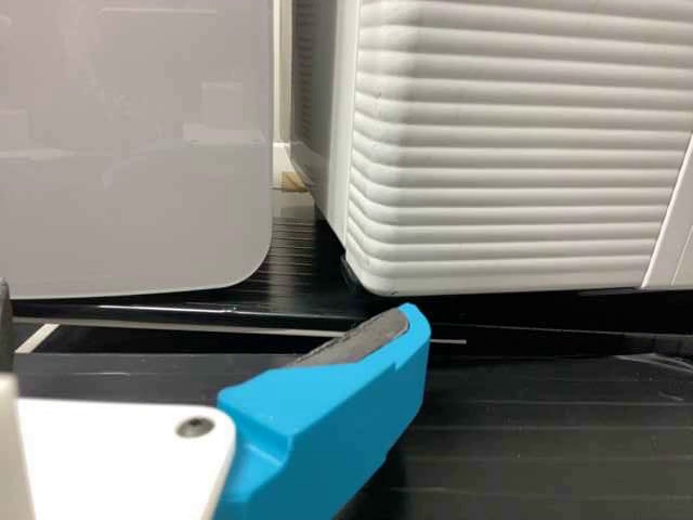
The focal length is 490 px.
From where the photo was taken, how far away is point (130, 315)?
0.283 meters

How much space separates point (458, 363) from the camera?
0.272 m

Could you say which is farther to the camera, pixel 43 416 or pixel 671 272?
pixel 671 272

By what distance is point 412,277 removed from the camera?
0.250 meters

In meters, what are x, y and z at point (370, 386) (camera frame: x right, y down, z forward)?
(0.005, 0.026, 0.099)

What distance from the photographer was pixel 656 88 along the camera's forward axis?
224mm

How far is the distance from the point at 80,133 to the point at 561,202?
0.779 feet

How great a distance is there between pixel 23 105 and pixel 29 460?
220 millimetres

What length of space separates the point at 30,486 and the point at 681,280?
31.3 centimetres

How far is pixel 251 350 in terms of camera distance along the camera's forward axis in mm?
302

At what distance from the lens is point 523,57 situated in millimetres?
211

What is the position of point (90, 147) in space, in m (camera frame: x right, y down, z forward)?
(-0.126, -0.055, 0.242)

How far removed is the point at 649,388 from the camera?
26.2cm

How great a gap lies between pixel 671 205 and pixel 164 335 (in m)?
0.292

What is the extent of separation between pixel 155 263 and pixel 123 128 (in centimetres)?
7.5

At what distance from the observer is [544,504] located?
18.7 centimetres

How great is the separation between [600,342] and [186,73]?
0.276 metres

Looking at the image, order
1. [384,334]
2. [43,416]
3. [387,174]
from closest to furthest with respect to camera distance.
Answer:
[43,416] < [384,334] < [387,174]

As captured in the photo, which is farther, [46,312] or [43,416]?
[46,312]

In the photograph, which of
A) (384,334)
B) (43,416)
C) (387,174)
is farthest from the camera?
(387,174)

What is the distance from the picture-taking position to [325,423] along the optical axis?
0.286ft

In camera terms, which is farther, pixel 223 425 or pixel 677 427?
pixel 677 427

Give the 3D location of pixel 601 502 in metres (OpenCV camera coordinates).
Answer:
(0.099, 0.094, 0.190)
